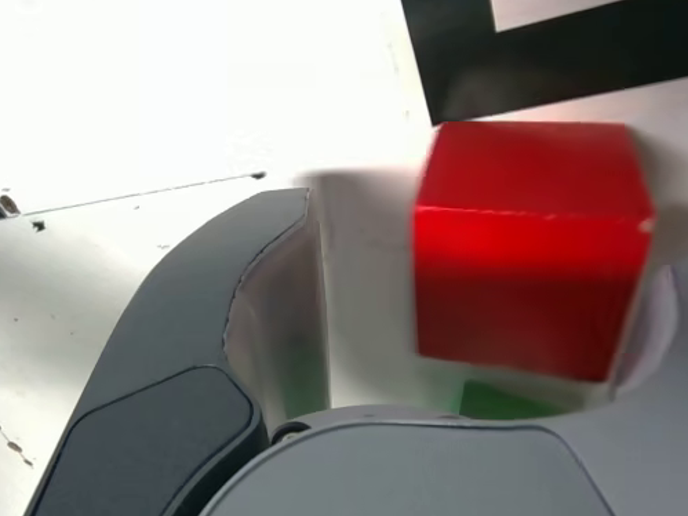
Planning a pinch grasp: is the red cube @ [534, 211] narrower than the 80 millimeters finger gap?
Yes.
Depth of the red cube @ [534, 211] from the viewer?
Approximately 0.094 meters.
